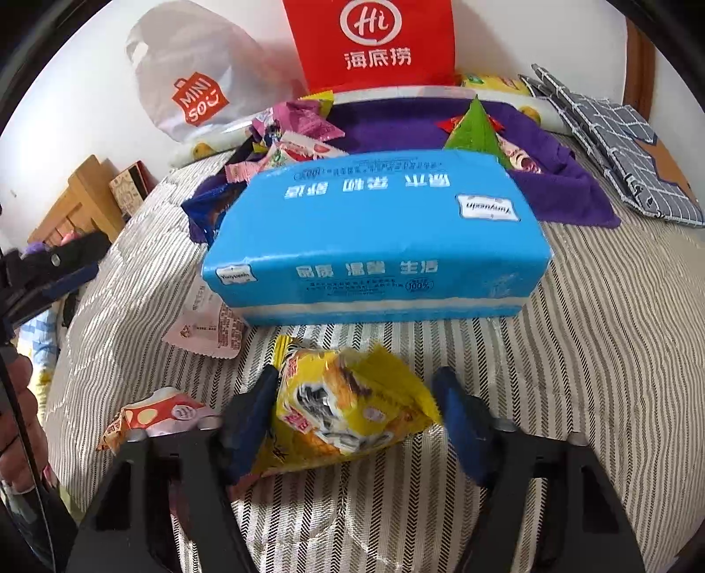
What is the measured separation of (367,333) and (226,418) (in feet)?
0.274

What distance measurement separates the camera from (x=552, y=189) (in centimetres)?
14.6

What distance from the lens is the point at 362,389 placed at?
0.080 metres

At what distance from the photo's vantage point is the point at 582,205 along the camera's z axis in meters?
0.148

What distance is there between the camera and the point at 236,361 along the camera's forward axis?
14.1 centimetres

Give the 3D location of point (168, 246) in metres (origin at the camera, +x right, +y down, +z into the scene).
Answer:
(-0.196, -0.056, 0.227)

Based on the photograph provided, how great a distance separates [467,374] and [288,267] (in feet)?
0.310

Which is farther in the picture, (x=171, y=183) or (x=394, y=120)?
(x=171, y=183)

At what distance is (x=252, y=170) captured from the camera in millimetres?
210

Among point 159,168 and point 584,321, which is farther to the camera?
point 159,168

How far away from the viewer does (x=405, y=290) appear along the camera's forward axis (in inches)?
4.45

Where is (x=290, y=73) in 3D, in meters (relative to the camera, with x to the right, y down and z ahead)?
(-0.113, -0.378, 0.324)

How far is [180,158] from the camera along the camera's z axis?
0.343m

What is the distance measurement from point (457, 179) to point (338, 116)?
0.262 metres

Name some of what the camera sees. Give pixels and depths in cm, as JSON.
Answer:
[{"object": "blue tissue pack", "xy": [379, 238], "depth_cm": 9.9}, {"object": "red-and-white packet", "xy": [154, 414], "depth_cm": 7.9}, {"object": "yellow snack packet", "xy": [353, 410], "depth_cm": 7.9}]

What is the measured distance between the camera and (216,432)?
0.068 meters

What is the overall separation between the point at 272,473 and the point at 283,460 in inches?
0.58

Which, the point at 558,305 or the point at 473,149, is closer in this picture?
the point at 558,305
